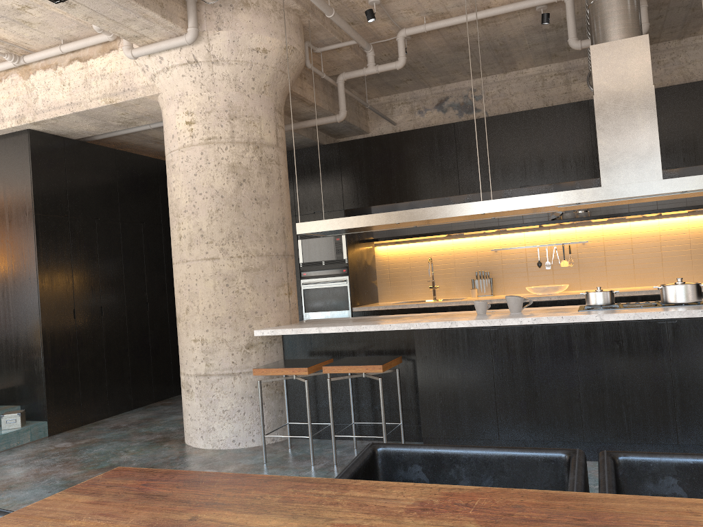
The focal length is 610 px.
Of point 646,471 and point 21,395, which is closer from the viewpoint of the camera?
point 646,471

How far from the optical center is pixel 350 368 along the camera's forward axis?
4.24m

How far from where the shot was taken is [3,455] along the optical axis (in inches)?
209

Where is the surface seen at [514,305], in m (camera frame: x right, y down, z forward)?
(1.23, 0.31, 4.57)

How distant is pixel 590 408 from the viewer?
3941 mm

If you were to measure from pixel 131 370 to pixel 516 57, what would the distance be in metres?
5.84

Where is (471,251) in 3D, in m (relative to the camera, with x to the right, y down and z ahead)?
(1.58, -0.16, 7.98)

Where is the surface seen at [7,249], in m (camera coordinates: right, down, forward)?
(-3.45, -0.14, 6.10)

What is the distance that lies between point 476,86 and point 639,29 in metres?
3.86

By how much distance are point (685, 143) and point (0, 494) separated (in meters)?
6.74

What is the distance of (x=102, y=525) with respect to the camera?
4.75 feet

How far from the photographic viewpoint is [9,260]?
6.08 m

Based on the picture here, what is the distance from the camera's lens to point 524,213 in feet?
15.5

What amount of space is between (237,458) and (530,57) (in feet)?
18.5

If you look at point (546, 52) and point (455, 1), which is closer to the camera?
point (455, 1)

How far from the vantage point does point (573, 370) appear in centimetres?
398

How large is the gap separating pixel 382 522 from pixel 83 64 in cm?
543

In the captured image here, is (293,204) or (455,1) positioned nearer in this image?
(455,1)

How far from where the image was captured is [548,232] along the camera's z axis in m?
7.63

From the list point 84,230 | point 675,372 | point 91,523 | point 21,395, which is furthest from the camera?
point 84,230

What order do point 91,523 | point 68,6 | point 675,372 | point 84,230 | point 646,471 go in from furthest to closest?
point 84,230 > point 68,6 > point 675,372 > point 646,471 > point 91,523

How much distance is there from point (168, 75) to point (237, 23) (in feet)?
2.40

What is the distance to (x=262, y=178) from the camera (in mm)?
5142
